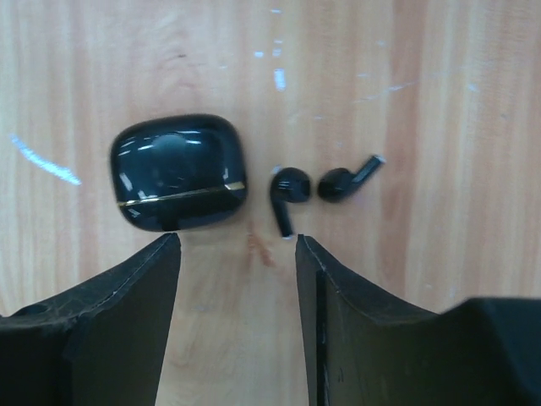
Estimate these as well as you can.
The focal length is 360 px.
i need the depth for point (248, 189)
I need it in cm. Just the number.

14.6

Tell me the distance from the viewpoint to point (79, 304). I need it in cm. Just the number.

7.7

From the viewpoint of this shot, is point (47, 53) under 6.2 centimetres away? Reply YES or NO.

NO.

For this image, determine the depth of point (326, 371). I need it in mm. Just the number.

84

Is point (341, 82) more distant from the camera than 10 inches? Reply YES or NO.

NO.

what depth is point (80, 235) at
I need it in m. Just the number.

0.157

